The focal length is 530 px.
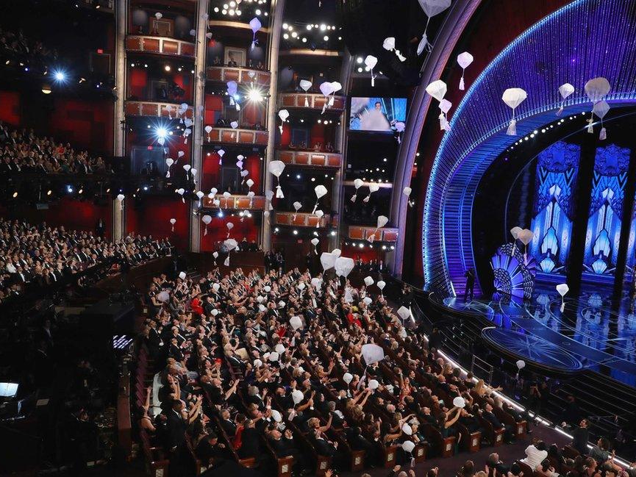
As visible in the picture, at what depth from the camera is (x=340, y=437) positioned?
9.71 meters

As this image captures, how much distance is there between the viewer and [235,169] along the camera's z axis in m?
28.9

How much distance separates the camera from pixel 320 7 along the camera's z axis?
1121 inches

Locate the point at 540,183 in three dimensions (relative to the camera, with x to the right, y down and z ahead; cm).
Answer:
(1096, -271, 2577)

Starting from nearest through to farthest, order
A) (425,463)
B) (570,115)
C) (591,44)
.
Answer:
(425,463), (591,44), (570,115)

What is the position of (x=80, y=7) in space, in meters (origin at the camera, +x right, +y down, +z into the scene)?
(-10.46, -10.17, 23.53)

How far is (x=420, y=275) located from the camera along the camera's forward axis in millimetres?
25102

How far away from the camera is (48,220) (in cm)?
2546

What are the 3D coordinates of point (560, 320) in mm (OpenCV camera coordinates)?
(8085, 2744, 17438)

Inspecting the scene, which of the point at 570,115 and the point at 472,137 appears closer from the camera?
the point at 570,115

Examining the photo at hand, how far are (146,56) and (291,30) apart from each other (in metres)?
7.71

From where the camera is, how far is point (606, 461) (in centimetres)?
870

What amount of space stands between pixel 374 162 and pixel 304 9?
9009 millimetres

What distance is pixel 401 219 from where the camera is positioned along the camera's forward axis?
1015 inches

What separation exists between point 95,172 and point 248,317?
10.5 m

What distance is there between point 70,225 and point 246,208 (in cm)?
850

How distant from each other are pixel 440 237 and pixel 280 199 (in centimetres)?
1059

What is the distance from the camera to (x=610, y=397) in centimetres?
1201

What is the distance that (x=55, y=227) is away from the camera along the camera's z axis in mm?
23996

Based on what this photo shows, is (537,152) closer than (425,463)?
No

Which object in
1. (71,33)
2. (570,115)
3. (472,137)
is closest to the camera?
(570,115)

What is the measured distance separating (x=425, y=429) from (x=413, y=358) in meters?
3.98

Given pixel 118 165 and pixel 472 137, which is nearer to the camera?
pixel 472 137
